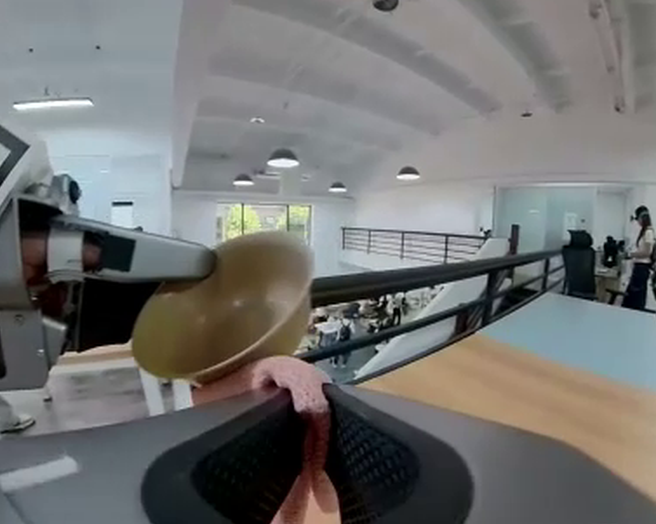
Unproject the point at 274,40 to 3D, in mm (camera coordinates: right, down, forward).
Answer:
(-733, -3127, 2994)

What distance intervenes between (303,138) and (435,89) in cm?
341.9

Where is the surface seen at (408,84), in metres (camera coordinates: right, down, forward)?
(1.503, -3.242, 4.178)

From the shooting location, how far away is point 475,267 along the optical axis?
1.28 metres

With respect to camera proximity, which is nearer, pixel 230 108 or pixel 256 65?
pixel 256 65

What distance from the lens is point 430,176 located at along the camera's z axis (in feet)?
21.50

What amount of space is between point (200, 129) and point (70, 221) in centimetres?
663.0

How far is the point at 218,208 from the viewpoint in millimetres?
6885

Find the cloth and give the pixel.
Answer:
(291, 389)

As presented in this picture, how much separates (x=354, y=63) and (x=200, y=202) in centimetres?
531.1

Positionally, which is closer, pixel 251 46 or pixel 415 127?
pixel 251 46

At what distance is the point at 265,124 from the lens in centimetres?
545.9

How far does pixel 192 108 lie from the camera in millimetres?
1948

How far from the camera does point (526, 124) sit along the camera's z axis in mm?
4538

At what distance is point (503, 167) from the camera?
16.994ft

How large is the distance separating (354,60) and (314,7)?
1272 millimetres

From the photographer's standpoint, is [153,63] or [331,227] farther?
[331,227]

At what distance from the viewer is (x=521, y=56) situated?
2.65 meters
